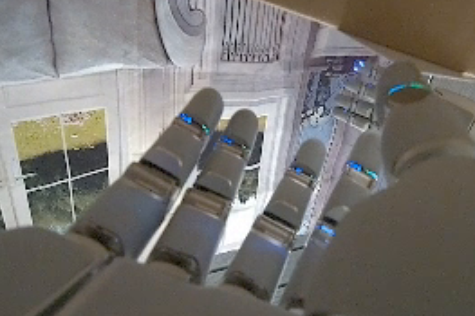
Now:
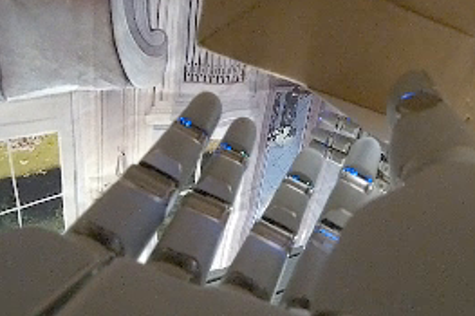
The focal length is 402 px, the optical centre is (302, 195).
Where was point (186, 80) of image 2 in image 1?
[224, 59]
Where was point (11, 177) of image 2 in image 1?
[63, 150]
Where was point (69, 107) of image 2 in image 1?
[115, 84]
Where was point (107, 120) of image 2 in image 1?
[149, 97]
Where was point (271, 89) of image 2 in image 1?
[305, 69]
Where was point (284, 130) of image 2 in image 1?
[318, 111]
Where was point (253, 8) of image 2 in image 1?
out of view
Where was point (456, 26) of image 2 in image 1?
out of view
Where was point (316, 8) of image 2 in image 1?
out of view
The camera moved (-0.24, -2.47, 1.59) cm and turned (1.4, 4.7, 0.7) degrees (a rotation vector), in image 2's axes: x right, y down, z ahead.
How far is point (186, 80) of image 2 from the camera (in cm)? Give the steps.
Match in image 1: (224, 59)
Lens distortion: small, but non-square pixels can throw off triangulation
Estimated depth ≈ 78.7 cm
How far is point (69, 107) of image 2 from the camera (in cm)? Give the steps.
Match in image 1: (115, 84)
Lens distortion: small, but non-square pixels can throw off triangulation
Estimated depth ≈ 68.8 cm
